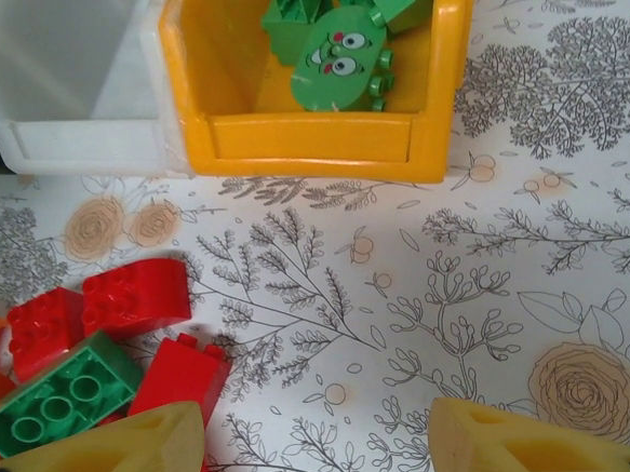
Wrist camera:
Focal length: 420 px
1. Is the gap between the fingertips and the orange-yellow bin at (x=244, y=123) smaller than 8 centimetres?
nope
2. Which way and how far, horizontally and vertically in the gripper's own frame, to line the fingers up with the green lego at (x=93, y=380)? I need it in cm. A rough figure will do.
10 to the left, 6 down
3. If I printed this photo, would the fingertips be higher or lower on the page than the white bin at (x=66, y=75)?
lower
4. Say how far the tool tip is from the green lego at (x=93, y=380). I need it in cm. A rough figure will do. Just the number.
14
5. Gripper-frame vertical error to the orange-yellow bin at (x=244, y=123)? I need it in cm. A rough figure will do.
5 up
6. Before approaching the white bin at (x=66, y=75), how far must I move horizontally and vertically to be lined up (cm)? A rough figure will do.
15 to the left, 7 up
